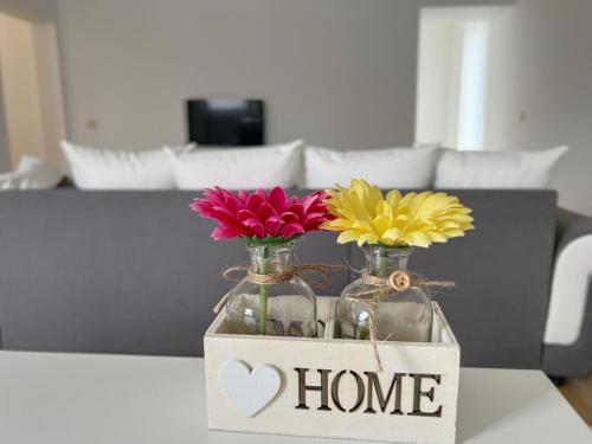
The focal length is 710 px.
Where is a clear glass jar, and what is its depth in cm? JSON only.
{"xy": [385, 302], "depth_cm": 48.5}
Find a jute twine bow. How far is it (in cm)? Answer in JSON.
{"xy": [281, 277], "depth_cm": 48.4}
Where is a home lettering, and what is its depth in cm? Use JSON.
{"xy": [368, 392], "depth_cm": 46.8}
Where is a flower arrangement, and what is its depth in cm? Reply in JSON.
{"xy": [394, 216], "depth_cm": 46.5}
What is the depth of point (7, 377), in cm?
55.2
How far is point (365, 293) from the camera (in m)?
0.480
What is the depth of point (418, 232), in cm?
45.0
